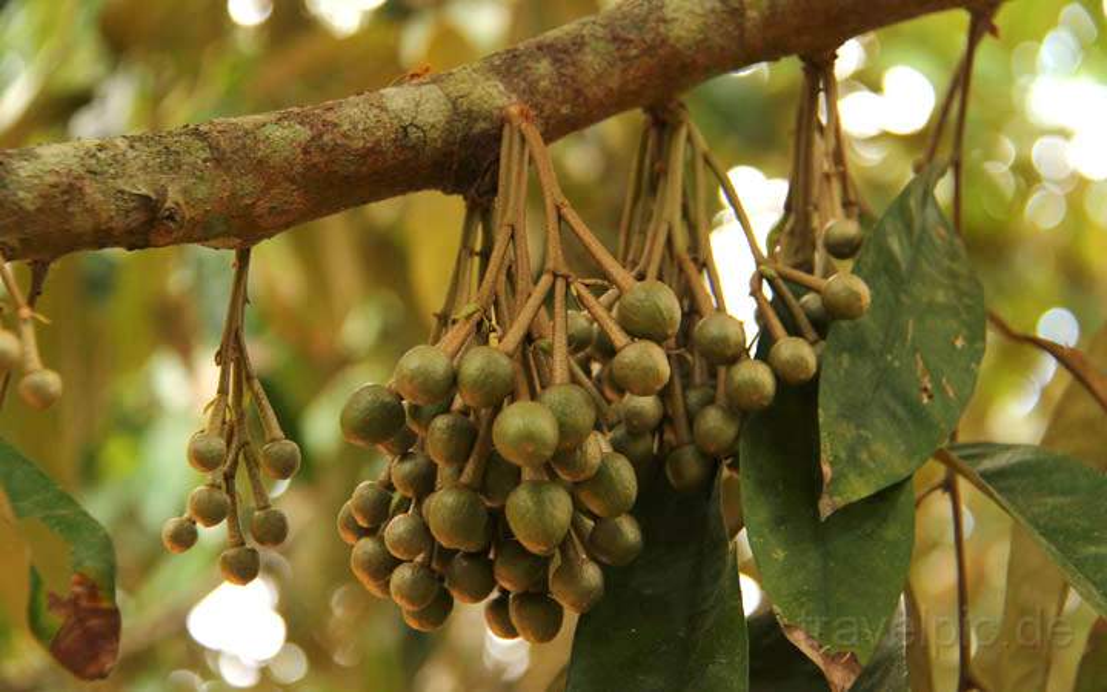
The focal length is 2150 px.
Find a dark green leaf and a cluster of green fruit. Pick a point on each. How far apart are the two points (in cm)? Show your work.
Dark green leaf: pixel (900, 351), depth: about 66.8 cm
Cluster of green fruit: pixel (236, 454), depth: about 64.6 cm
Offset across the image: about 20.5 cm
Depth offset = 66.8 - 64.6 = 2.2 cm
Straight-line distance = sqrt(offset across the image^2 + depth offset^2) = sqrt(20.5^2 + 2.2^2) = 20.6 cm
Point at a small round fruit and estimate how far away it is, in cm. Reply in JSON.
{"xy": [540, 515], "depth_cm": 57.5}
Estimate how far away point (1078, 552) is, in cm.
64.3
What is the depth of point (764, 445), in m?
0.631
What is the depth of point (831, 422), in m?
0.626
